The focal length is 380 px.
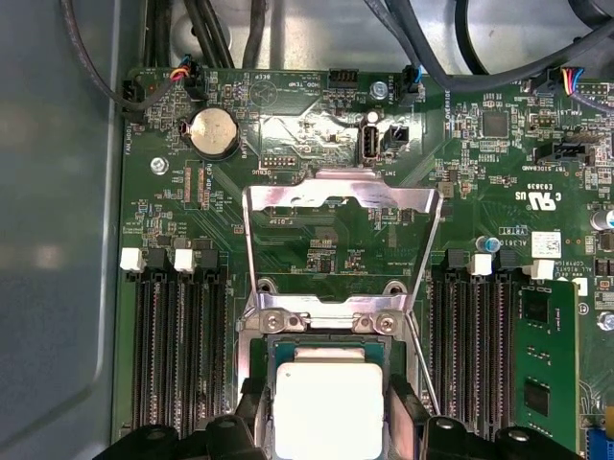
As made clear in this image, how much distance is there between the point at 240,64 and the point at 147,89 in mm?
46

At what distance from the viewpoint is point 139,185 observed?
163mm

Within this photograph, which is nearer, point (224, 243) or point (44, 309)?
point (44, 309)

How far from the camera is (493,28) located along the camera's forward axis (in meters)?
0.18

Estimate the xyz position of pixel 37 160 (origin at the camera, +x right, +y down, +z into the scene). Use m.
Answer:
(-0.081, -0.022, 0.115)

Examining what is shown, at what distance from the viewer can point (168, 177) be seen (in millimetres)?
164

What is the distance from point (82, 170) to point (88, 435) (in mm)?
101

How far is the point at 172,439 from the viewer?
0.09m

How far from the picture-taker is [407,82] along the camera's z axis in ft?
0.51

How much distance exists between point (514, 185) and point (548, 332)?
6.3 cm

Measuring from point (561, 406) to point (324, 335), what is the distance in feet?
0.29

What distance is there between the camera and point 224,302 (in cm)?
15.9

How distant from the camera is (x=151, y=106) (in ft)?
0.54

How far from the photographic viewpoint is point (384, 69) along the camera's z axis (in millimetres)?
181

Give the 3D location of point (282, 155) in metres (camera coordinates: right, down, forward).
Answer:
(-0.010, -0.034, 0.165)

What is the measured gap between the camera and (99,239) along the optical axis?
15.2 cm

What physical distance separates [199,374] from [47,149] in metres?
0.10

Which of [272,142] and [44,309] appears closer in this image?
[44,309]

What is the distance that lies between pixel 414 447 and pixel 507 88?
0.15 m

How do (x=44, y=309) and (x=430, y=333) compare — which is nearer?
(x=44, y=309)

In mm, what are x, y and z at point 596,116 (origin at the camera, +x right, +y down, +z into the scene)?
(130, -52, 168)
